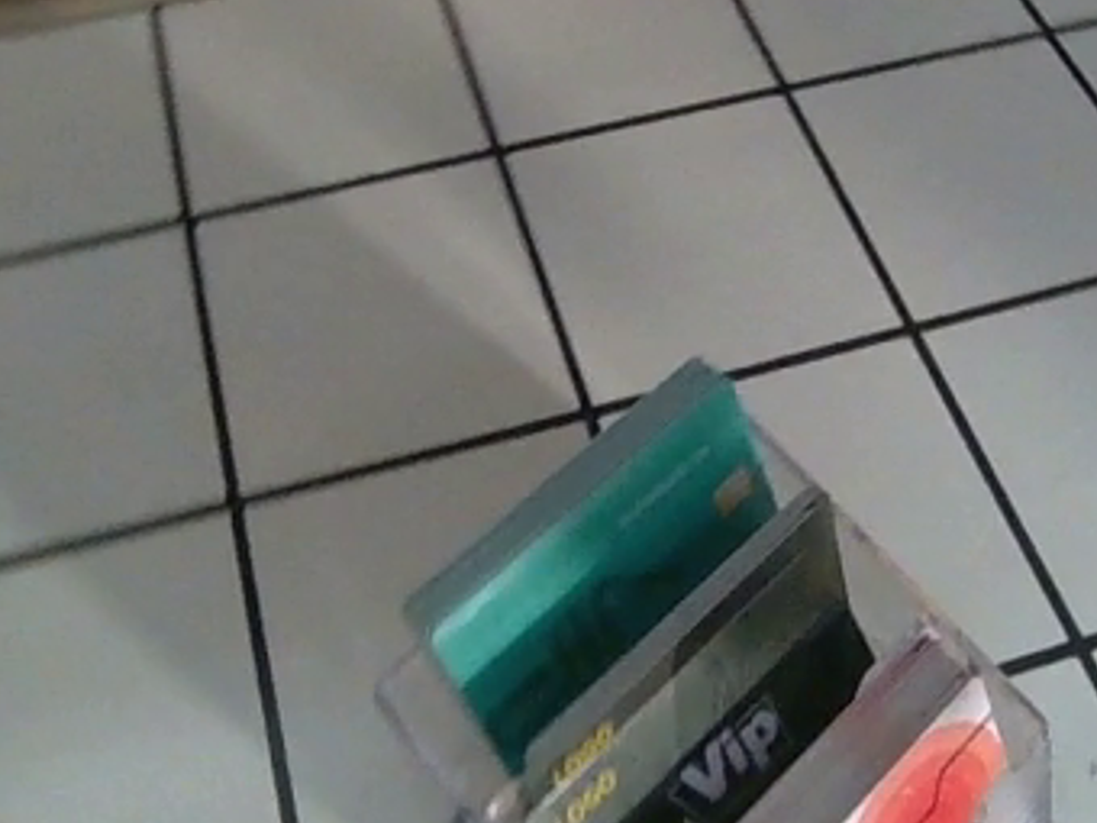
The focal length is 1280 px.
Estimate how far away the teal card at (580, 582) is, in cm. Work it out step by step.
Physical span ≈ 8.4 cm
Edge pixels: (460, 687), (752, 434)
Apparent span = √((752 − 460)² + (687 − 434)²) = 386 px
Depth = focal length × physical span ÷ apparent span = 1280 × 8.4 ÷ 386 = 27.9 cm
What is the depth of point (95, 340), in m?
0.37
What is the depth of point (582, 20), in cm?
44.7
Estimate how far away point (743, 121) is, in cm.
42.2
